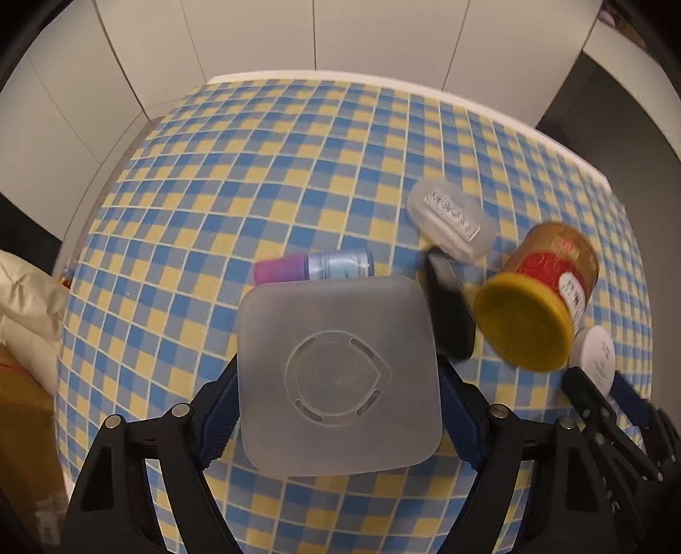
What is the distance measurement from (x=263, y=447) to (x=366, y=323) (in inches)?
2.55

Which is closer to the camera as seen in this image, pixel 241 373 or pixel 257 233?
pixel 241 373

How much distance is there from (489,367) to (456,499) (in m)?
0.078

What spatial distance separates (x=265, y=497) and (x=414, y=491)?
77 mm

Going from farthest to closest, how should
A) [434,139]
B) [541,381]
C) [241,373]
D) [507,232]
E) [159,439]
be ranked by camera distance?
1. [434,139]
2. [507,232]
3. [541,381]
4. [241,373]
5. [159,439]

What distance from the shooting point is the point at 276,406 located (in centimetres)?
9.1

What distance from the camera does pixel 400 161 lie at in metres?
0.166

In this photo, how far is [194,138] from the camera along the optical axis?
178 millimetres

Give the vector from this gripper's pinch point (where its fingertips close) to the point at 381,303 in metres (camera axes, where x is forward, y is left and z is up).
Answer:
(-0.026, -0.018, 0.029)

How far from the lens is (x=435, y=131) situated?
17.9 cm

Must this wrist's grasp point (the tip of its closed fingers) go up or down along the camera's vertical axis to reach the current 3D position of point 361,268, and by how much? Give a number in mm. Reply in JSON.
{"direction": "up", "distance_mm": 45}

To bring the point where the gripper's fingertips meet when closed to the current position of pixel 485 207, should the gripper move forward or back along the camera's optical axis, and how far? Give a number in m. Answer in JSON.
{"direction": "forward", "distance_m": 0.023}

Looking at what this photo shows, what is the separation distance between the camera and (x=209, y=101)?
0.198 metres

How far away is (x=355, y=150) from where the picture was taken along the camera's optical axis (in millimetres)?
169

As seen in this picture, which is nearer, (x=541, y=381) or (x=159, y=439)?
(x=159, y=439)

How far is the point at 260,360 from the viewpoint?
96 mm

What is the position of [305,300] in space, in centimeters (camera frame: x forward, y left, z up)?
(10.4, 1.3, -0.5)

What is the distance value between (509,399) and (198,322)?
18.1cm

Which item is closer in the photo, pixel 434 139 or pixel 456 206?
pixel 456 206

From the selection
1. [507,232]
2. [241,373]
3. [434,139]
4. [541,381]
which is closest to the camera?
[241,373]

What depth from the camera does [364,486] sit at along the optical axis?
104mm

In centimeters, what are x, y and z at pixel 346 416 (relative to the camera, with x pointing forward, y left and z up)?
(9.1, -0.3, -4.8)

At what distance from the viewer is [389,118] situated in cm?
18.3

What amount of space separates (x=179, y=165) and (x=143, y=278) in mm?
98

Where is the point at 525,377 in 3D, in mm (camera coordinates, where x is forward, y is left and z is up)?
(119, -111, -52)

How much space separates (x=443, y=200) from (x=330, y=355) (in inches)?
4.51

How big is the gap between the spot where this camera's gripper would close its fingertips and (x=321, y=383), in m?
0.037
